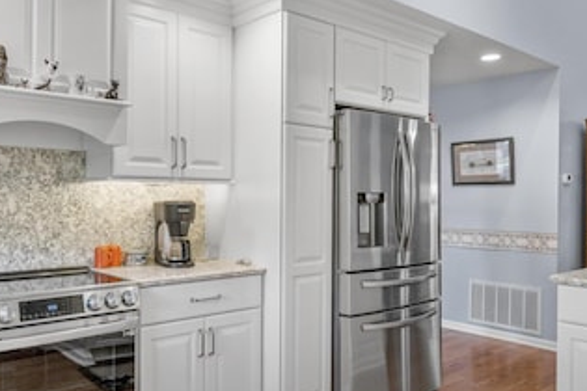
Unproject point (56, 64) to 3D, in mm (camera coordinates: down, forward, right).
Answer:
(-577, 2527, -1047)

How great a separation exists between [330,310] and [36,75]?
1952 mm

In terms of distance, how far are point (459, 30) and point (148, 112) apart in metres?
2.19

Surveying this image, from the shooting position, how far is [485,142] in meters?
5.47

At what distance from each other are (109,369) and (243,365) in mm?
792

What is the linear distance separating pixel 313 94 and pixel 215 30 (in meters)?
0.67

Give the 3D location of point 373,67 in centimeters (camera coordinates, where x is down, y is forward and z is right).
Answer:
(-77, 354, 48)

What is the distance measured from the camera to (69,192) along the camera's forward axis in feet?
9.80

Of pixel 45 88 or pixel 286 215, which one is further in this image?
pixel 286 215

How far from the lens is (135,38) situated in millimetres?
2951

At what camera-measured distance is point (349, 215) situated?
10.7 ft

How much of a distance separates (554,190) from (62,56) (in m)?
4.11

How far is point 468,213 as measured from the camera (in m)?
5.61

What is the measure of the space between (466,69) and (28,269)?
3905 mm

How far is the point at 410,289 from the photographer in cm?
358

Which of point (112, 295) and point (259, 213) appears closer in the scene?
point (112, 295)

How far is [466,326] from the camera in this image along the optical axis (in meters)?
5.59

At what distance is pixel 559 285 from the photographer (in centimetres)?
281

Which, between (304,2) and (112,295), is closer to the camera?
(112,295)

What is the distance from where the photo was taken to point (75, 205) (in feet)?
9.85

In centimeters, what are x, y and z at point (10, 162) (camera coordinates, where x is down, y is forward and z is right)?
(-16, 278, -139)

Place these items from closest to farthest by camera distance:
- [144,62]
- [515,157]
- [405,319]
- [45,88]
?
[45,88] < [144,62] < [405,319] < [515,157]

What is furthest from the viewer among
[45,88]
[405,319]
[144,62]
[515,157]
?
[515,157]
